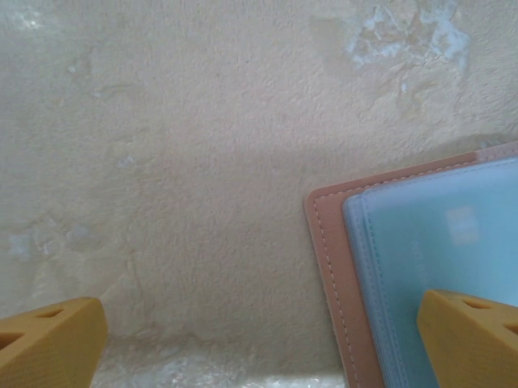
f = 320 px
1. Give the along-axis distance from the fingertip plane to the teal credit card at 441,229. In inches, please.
0.5
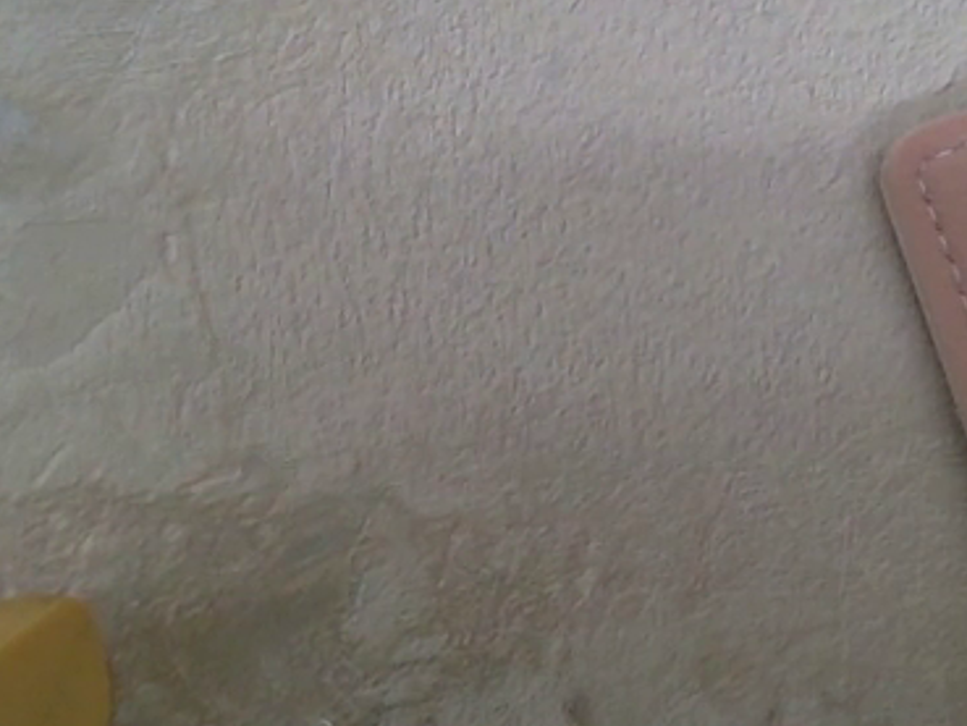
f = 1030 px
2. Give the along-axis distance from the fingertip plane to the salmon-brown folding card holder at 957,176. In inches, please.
0.9
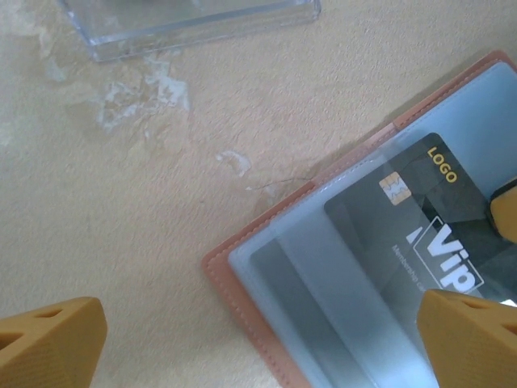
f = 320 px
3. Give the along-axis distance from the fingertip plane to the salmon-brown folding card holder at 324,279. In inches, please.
0.9
